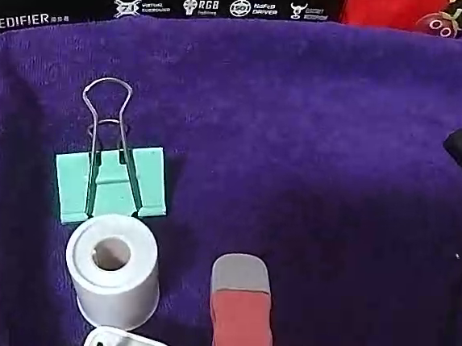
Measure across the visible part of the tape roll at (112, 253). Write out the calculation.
Physical size ≈ 2.7 cm
Edge pixels: (70, 274), (157, 270)
Size in pixels = √((157 − 70)² + (274 − 270)²) = 87 px
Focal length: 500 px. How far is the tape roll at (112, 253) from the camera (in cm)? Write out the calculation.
Depth = focal length × physical size / size in pixels = 500 × 2.7 / 87 = 15.5 cm
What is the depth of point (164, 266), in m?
0.18
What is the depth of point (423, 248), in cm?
20.8
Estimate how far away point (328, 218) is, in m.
0.21
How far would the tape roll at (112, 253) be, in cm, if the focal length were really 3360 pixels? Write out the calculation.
Depth = focal length × physical size / size in pixels = 3360 × 2.7 / 87 = 104.3 cm
